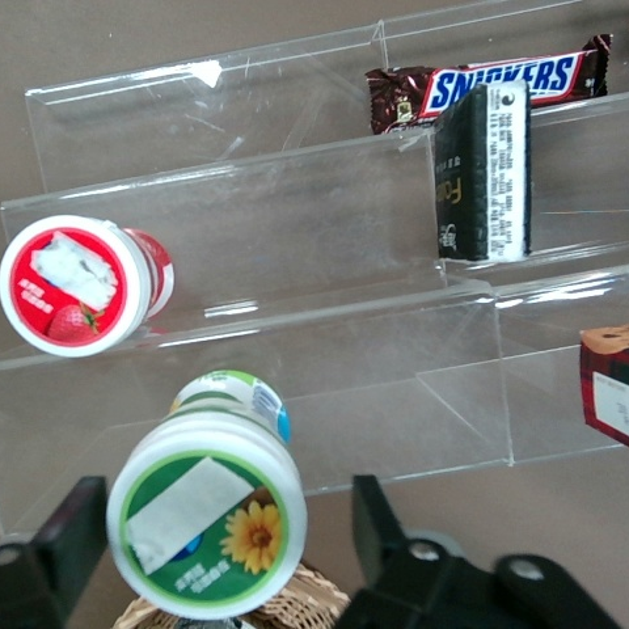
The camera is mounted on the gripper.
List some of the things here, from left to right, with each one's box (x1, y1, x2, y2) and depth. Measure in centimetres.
- white green-lidded container: [106, 371, 307, 620], 13.3 cm
- Snickers chocolate bar: [366, 34, 612, 134], 30.7 cm

